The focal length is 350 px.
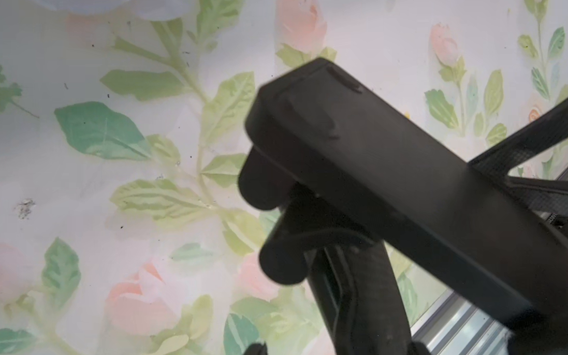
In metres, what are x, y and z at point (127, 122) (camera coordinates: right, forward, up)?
(-0.099, 0.245, 0.034)

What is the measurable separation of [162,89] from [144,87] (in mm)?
11

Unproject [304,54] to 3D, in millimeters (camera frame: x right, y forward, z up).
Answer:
(18, 285, 95)

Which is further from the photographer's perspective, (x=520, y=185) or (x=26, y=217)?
(x=26, y=217)

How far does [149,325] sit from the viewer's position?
9.86 inches

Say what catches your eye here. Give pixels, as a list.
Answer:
- leg (370, 306)

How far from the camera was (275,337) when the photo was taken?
11.02 inches

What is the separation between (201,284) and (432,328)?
0.23m

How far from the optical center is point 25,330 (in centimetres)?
22.9

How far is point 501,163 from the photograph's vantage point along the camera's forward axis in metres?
0.12

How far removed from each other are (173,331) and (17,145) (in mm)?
142

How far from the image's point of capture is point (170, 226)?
25.4cm

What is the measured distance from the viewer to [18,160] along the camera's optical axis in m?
0.23

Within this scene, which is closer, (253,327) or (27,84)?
(27,84)

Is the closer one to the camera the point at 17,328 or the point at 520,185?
the point at 520,185

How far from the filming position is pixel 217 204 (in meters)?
0.26

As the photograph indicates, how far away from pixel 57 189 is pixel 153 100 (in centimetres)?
7.4

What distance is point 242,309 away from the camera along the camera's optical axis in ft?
0.89
